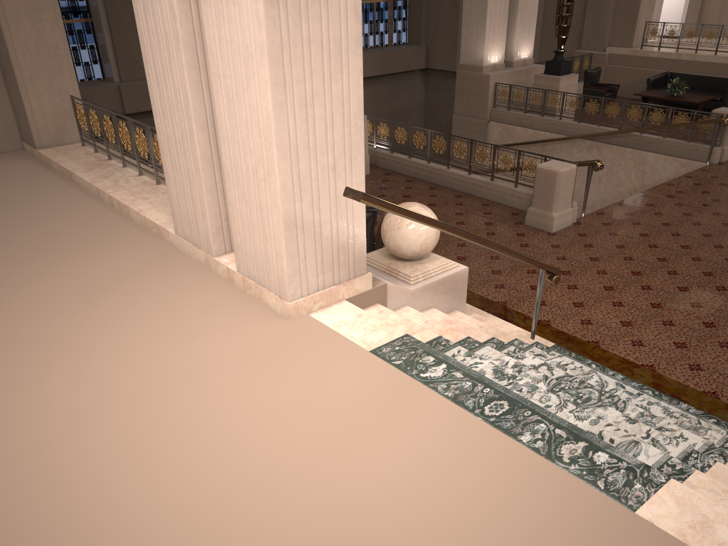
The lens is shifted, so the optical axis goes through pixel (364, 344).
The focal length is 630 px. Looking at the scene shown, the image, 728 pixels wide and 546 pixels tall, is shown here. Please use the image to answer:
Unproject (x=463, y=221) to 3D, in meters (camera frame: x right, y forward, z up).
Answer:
(1.36, 8.61, 1.70)

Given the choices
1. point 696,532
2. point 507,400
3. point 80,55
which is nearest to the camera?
point 696,532

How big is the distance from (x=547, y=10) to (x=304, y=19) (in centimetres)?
1646

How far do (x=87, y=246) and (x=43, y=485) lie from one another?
313 cm

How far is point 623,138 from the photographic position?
11818mm

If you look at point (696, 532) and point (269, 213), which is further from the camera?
point (269, 213)

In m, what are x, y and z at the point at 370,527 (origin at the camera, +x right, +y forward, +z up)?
(0.03, 2.71, -0.79)

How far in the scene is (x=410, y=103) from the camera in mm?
21947

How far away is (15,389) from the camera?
3.66 m

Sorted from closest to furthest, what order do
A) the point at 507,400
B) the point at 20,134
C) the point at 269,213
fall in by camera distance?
the point at 507,400
the point at 269,213
the point at 20,134

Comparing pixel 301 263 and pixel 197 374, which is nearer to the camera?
pixel 197 374

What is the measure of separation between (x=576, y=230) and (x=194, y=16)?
18.7 feet

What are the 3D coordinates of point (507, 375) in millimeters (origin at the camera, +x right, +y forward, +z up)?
(900, 3933, -189)

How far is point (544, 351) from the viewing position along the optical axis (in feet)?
16.0

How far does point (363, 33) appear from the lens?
65.6 ft

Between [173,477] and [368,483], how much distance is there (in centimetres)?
93

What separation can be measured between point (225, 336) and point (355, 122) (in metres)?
1.62

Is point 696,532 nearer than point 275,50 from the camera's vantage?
Yes

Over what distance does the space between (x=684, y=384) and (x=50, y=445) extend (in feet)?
15.6

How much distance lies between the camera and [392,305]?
4930 mm

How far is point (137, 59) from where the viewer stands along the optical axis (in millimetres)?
15328

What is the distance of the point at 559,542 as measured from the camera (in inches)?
103

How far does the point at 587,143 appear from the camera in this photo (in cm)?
1237
